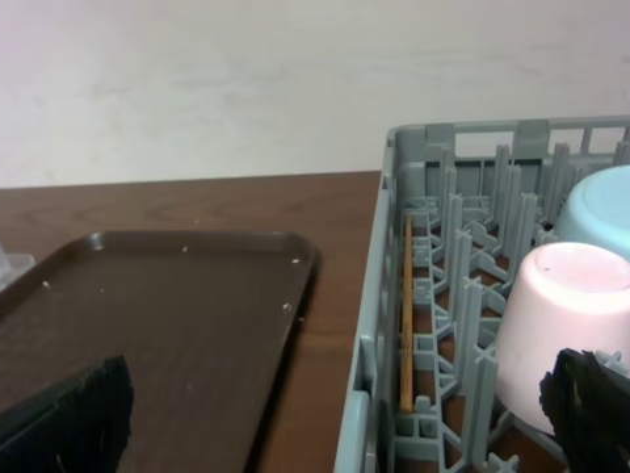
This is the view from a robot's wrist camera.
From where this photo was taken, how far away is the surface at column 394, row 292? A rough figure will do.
12 inches
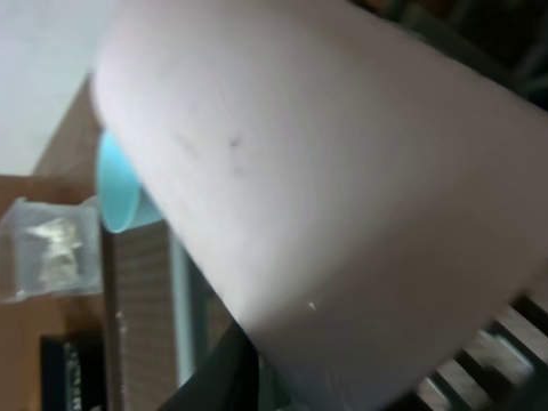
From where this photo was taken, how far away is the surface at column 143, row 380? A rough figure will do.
17 inches
